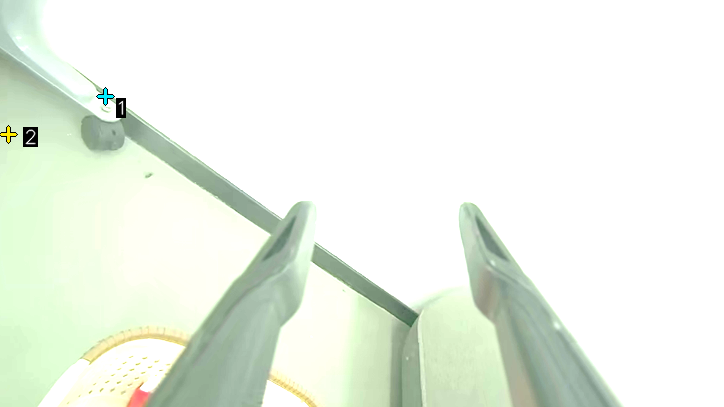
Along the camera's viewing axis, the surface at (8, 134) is 490 millimetres out.
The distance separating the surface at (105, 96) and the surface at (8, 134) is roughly 142 millimetres.
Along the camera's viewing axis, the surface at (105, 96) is 584 millimetres out.
